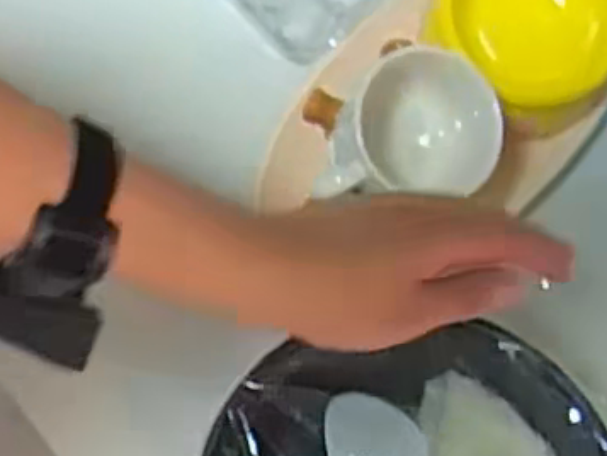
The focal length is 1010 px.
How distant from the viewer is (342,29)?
748mm

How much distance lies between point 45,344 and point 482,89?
298 millimetres

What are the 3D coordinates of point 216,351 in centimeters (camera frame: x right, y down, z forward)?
(-5.6, 8.0, 64.6)

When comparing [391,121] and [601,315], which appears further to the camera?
[601,315]

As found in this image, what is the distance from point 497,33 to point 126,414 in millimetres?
348

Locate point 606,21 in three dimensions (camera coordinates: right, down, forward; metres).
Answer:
(0.199, -0.135, 0.681)

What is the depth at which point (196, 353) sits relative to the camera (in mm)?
647

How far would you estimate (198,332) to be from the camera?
25.51 inches

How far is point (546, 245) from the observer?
524 mm

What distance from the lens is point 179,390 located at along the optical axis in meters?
0.643

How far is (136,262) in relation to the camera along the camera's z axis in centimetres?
45.7

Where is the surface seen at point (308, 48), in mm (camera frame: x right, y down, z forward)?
(3, -132, 755)

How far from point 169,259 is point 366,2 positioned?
1.150 feet

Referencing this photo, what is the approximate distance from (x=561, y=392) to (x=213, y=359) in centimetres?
22.4

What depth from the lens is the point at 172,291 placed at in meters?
0.462

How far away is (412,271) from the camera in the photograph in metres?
0.465

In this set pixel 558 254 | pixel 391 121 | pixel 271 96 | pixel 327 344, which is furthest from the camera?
pixel 271 96

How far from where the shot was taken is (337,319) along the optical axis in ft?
1.518

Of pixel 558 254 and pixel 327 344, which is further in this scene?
pixel 558 254

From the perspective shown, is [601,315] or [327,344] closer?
[327,344]

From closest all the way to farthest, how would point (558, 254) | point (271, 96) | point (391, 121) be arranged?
point (558, 254)
point (391, 121)
point (271, 96)

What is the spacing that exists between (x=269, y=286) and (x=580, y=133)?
325 mm

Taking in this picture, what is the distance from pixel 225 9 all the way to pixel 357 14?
0.343ft
